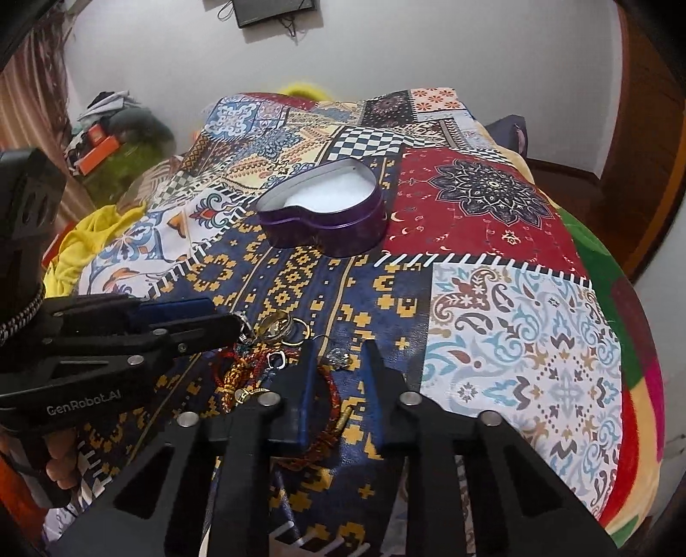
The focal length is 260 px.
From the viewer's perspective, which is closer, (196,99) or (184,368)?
(184,368)

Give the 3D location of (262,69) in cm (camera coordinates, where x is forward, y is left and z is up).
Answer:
(102.0, 38.3, 113.2)

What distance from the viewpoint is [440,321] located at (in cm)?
12.2

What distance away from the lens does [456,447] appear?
2.38 inches

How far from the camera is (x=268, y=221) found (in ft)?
0.609

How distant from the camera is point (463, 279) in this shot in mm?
134

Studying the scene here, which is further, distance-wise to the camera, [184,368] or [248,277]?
[248,277]

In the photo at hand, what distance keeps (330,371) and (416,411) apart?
60 mm

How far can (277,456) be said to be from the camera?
0.063m

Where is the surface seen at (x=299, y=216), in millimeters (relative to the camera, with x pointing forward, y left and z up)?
(176, 24, 46)

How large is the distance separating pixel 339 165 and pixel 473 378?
201 mm

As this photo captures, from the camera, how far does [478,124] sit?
1.580ft

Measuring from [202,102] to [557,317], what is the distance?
176.1 cm

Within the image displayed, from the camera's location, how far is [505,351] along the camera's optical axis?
101mm

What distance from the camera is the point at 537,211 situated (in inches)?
6.61

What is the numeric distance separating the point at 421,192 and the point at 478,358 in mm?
154

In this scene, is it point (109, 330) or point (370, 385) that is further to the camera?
point (109, 330)
